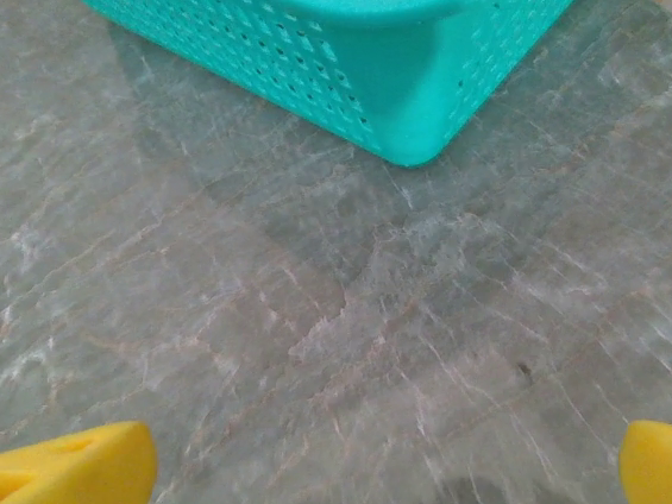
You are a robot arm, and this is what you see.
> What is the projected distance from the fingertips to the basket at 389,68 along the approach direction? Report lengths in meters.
Estimated 0.091 meters.
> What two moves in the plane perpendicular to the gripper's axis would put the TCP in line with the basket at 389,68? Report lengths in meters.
Go 0.001 meters to the right and 0.066 meters up.
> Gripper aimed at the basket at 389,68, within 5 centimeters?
Nope
